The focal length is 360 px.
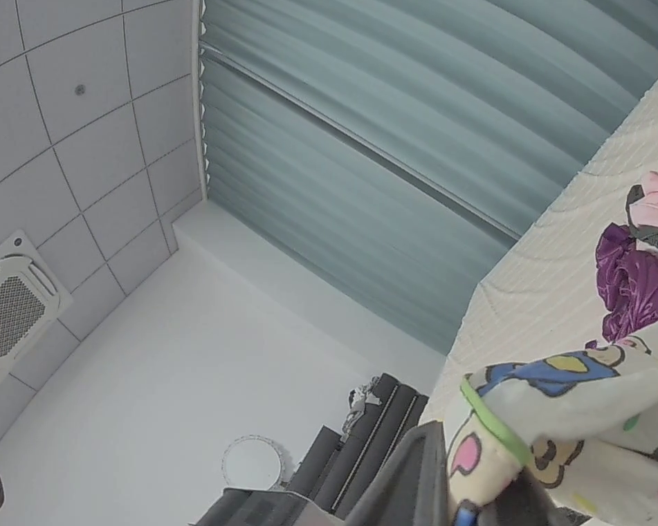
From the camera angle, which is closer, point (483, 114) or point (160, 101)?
point (483, 114)

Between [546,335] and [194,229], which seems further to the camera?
[194,229]

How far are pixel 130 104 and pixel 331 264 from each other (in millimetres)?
1953

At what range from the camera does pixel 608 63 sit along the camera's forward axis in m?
1.00

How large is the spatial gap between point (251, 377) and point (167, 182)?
1830 millimetres

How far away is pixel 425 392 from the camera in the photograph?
2895 millimetres

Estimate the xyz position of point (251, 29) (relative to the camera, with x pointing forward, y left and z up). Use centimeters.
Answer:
(203.2, 56.1, 141.6)

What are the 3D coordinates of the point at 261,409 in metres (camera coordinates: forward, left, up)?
(3.085, 0.625, -1.248)

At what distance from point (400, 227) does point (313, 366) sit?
164.6 cm

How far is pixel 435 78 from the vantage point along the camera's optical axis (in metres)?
1.54

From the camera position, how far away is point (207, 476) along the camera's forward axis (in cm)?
277.6

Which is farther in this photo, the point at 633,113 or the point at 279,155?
the point at 279,155

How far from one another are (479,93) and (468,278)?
123.6cm

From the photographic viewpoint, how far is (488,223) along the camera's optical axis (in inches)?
74.81

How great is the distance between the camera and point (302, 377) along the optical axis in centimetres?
325.1

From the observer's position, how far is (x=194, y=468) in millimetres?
2802

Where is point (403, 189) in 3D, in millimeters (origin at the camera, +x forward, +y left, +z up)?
(2106, -434, 446)

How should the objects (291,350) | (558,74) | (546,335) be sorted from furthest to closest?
(291,350) > (558,74) > (546,335)

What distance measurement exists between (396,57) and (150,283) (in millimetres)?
3155

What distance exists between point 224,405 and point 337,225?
1.83 metres

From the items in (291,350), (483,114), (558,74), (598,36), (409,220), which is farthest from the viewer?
(291,350)

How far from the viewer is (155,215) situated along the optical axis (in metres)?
3.24

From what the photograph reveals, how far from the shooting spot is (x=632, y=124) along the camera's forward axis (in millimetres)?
797
